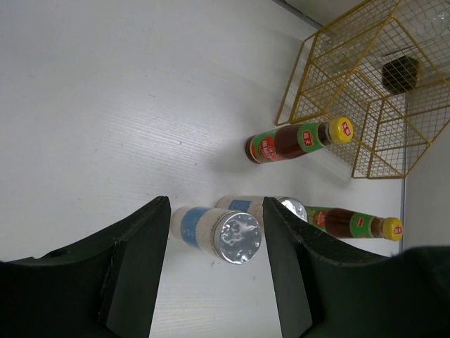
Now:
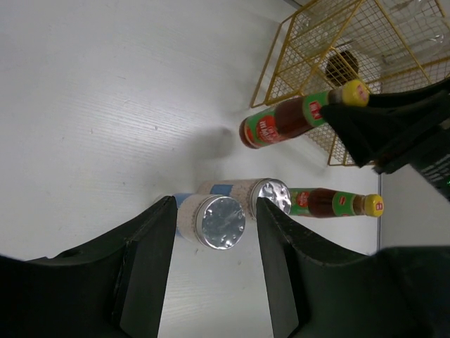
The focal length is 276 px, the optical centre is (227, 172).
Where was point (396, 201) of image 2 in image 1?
[419, 224]
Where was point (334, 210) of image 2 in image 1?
[351, 231]
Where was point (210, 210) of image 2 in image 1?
[228, 225]
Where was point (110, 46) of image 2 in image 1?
[142, 67]
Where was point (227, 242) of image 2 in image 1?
[243, 257]
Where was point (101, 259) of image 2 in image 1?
on the gripper
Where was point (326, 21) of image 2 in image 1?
[350, 41]
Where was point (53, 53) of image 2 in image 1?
[92, 73]
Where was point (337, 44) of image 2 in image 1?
[362, 64]
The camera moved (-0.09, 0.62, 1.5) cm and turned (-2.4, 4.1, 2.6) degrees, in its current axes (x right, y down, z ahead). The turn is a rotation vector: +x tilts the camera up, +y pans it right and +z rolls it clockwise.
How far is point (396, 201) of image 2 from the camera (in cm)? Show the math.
Same point in image 1: (419, 224)
Lens distortion: small
Corrected for the turn = (419, 224) rotated by (2.4, -4.1, -2.6) degrees = (392, 202)
Shift in x = 392 − 396 = -4 px, too small to triangulate
Depth ≈ 79.2 cm
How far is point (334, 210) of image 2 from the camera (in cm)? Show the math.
Same point in image 1: (351, 231)
Lens distortion: small
Corrected for the turn = (351, 231) rotated by (2.4, -4.1, -2.6) degrees = (329, 212)
Shift in x = 329 − 334 = -5 px, too small to triangulate
Depth ≈ 43.3 cm
